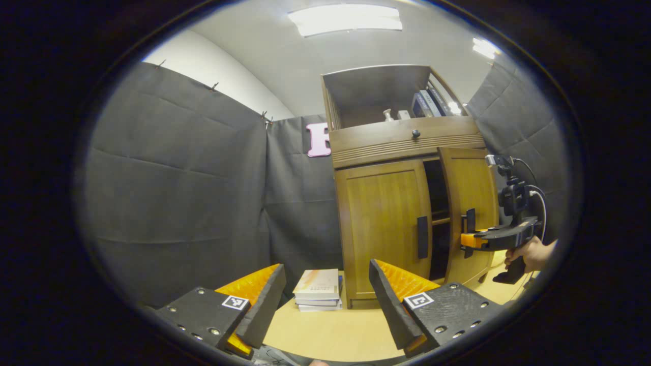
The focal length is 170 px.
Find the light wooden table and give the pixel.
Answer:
[335,333]

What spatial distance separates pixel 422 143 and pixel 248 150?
45.50 inches

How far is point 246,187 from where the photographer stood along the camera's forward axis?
3.413 ft

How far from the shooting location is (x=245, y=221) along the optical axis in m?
0.954

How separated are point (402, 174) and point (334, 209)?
0.766m

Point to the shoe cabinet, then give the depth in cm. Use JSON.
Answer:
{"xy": [386, 147], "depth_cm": 50.0}

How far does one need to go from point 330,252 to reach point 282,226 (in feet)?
1.391

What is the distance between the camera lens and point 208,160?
78.7 centimetres

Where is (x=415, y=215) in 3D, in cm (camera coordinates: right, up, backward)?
(26.5, -9.7, -41.2)

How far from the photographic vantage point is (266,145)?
134.5 cm

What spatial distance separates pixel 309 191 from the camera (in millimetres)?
1207

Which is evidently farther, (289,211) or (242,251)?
(289,211)

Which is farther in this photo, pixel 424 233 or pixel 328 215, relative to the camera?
pixel 328 215

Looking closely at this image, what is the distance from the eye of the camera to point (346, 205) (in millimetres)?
480

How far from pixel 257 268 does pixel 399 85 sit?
1554mm

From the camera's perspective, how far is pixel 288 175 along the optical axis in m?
1.248

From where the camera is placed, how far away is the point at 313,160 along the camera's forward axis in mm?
1270

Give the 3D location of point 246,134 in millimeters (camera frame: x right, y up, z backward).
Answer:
(-630, 469, -1151)

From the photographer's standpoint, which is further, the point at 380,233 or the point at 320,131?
the point at 320,131
